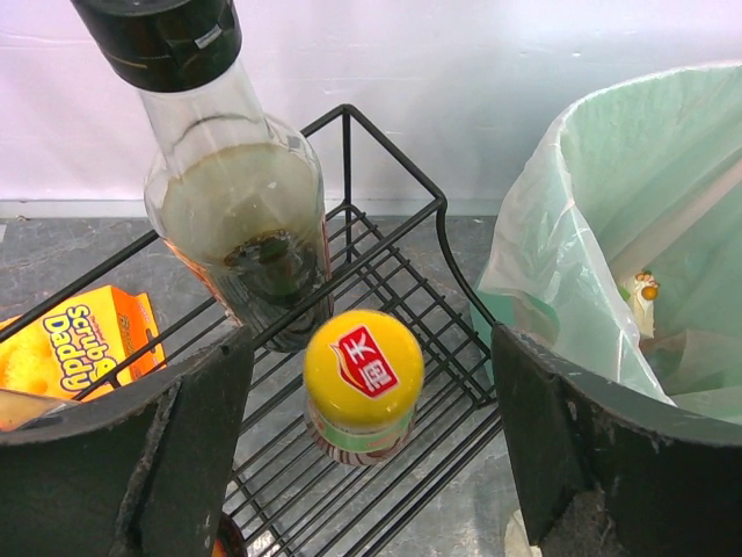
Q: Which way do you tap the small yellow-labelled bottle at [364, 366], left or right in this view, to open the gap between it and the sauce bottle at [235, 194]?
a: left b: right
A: b
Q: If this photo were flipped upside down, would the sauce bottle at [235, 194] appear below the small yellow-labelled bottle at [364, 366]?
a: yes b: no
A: a
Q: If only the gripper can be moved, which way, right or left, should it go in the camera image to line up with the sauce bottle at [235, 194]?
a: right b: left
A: b
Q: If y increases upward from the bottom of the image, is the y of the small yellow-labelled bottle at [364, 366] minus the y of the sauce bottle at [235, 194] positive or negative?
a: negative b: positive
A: a
